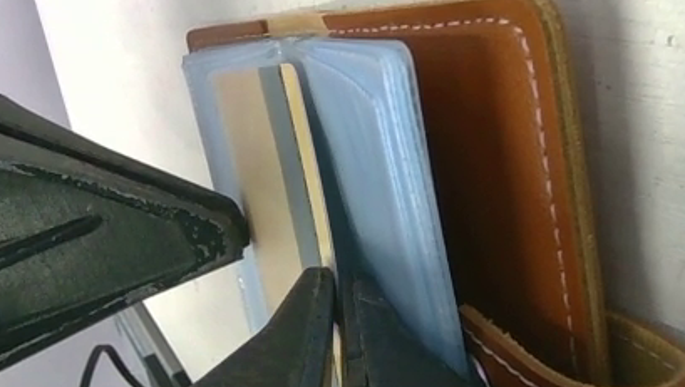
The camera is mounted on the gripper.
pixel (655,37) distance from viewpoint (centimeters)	7.8
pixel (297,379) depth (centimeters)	9.0
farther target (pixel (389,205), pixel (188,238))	pixel (188,238)
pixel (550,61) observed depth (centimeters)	8.7
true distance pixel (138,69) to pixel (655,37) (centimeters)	27.9
